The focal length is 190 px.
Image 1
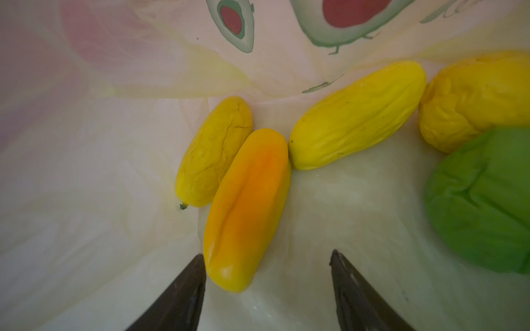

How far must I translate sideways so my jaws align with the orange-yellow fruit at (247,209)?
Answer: left: 1.3 cm
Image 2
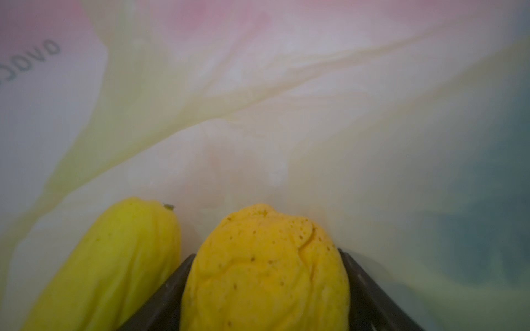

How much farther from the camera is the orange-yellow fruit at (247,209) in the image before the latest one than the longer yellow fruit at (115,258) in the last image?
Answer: 5.0 cm
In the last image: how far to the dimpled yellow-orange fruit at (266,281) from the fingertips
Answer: 2.6 cm
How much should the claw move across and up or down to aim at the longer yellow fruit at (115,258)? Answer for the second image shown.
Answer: left: 6.9 cm / up: 1.1 cm
